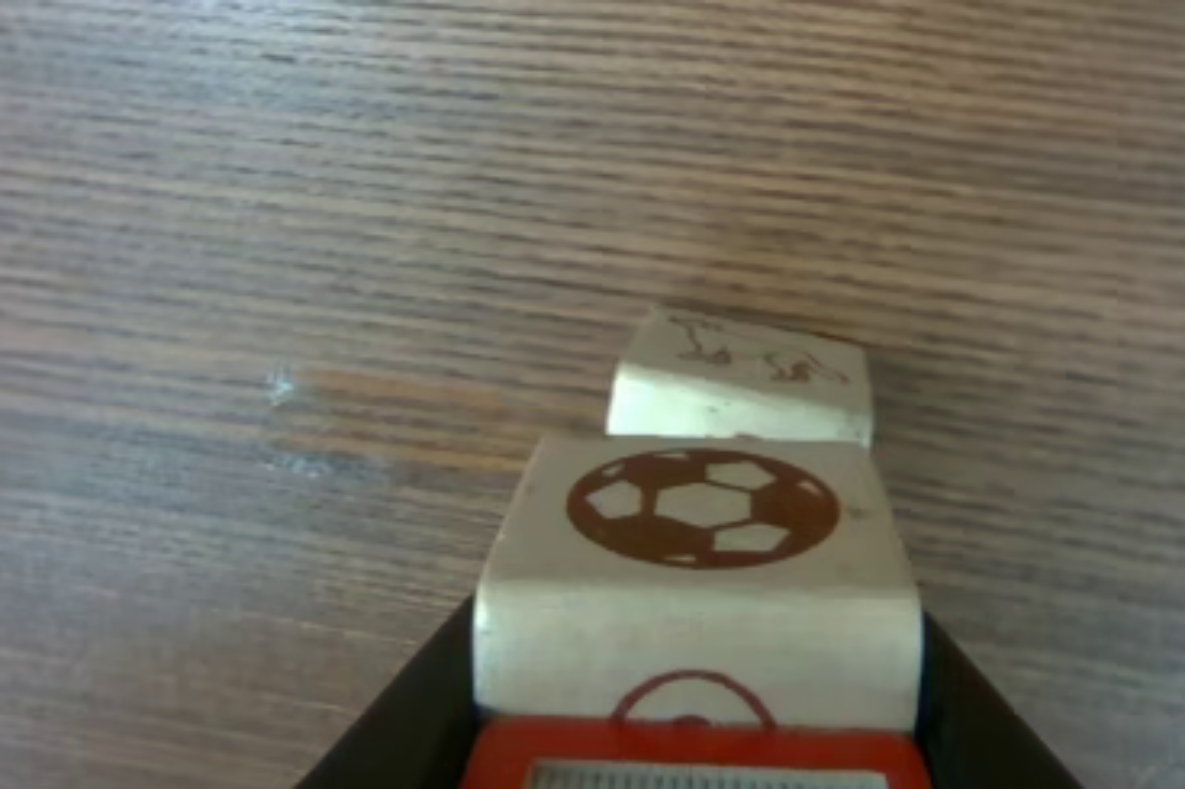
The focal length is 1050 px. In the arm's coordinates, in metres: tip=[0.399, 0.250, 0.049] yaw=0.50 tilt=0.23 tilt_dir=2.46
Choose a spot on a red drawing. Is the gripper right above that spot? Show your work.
Red drawing: pixel (681, 507)
Going straight down, the gripper lands at: (693, 644)
Gap right in the image ~ -0.001 m
Gap up in the image ~ 0.015 m
Image right, in the arm's axes = (cos(yaw), sin(yaw)) = (cos(0.50), sin(0.50)) = (0.878, 0.479)
Image up, in the arm's axes = (-sin(yaw), cos(yaw)) = (-0.479, 0.878)
Move = gap right * image right + gap up * image up = -0.001 * (0.878, 0.479) + 0.015 * (-0.479, 0.878) = (-0.008, 0.013) m
New position = tip + move = (0.399, 0.250) + (-0.008, 0.013) = (0.391, 0.263) m
Length of the move = sqrt((-0.008)**2 + 0.013**2) = 0.015 m
Lined up (within 0.02 m)? 0.015 < 0.02, so yes
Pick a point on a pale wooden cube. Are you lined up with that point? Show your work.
Pale wooden cube: pixel (693, 590)
Going straight down, the gripper lands at: (693, 644)
Gap right in the image ~ 0.001 m
Gap up in the image ~ 0.015 m
Image right, in the arm's axes = (cos(yaw), sin(yaw)) = (cos(0.50), sin(0.50)) = (0.878, 0.479)
Image up, in the arm's axes = (-sin(yaw), cos(yaw)) = (-0.479, 0.878)
Move = gap right * image right + gap up * image up = 0.001 * (0.878, 0.479) + 0.015 * (-0.479, 0.878) = (-0.006, 0.014) m
New position = tip + move = (0.399, 0.250) + (-0.006, 0.014) = (0.393, 0.264) m
Length of the move = sqrt((-0.006)**2 + 0.014**2) = 0.015 m
Lined up (within 0.02 m)? 0.015 < 0.02, so yes
